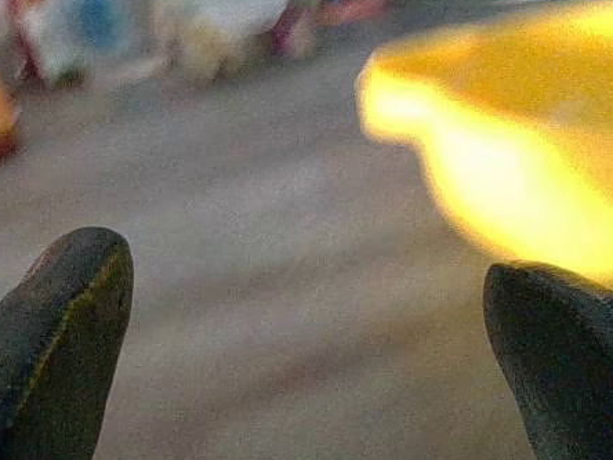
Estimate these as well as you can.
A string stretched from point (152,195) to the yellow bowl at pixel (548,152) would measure 16.6 cm.
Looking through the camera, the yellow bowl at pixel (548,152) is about 12.7 cm away.
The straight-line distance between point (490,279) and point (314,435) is 5.6 cm.
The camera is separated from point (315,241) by 19.1 cm.
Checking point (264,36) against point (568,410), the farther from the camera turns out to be point (264,36).
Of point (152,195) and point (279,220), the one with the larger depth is point (152,195).
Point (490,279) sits 10.4 cm from the camera.
